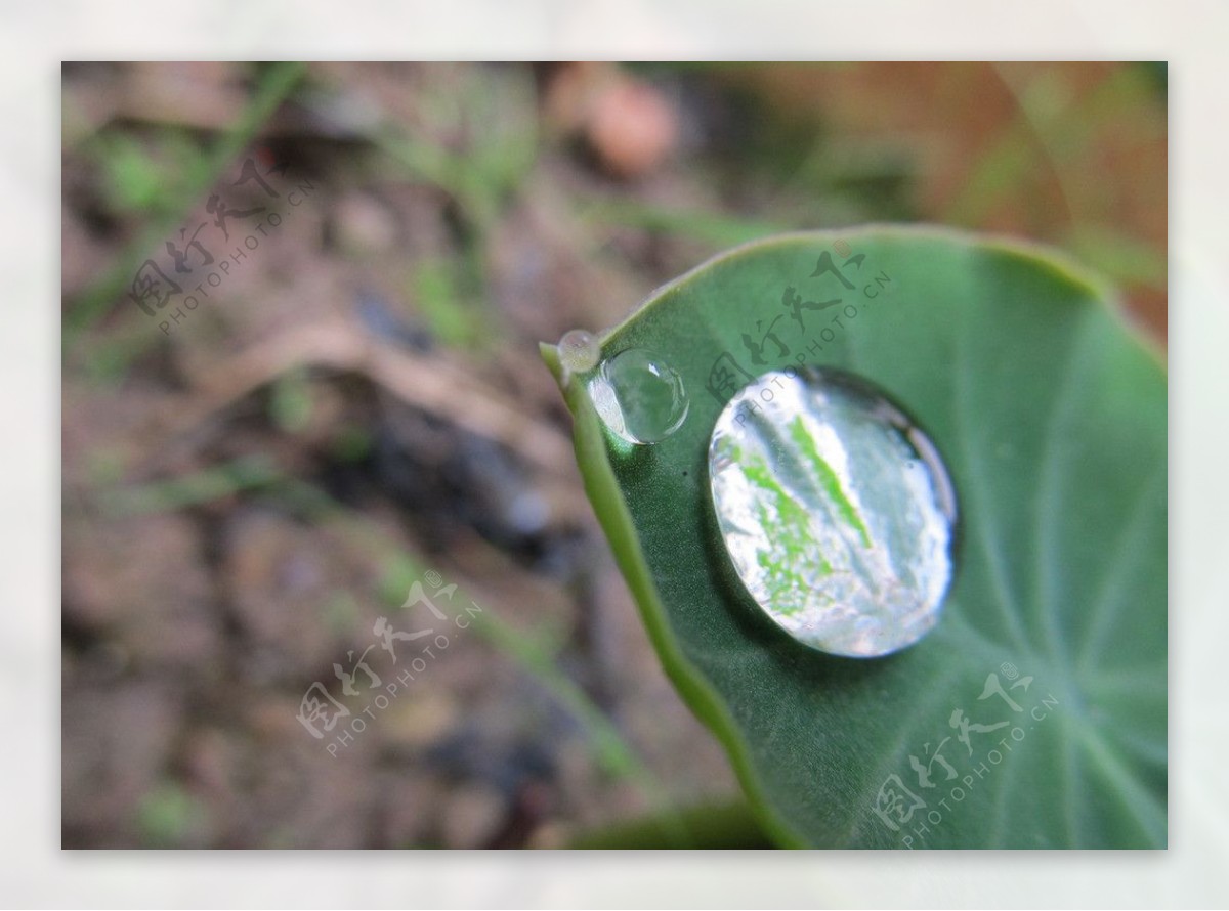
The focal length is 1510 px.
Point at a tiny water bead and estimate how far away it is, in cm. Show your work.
Position in the image: (834, 510)
Edge pixels: (764, 375), (902, 647)
Size in pixels = √((902 − 764)² + (647 − 375)²) = 305 px
True size ≈ 1.2 cm
Depth = focal length × true size ÷ size in pixels = 1510 × 1.2 ÷ 305 = 5.9 cm
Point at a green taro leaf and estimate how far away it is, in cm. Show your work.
Position in the image: (1014, 576)
Edge pixels: (803, 237), (1039, 847)
Size in pixels = √((1039 − 803)² + (847 − 237)²) = 654 px
True size ≈ 2.6 cm
Depth = focal length × true size ÷ size in pixels = 1510 × 2.6 ÷ 654 = 6.0 cm
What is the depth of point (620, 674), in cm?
8.4
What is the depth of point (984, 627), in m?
0.06
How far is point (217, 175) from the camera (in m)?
0.08
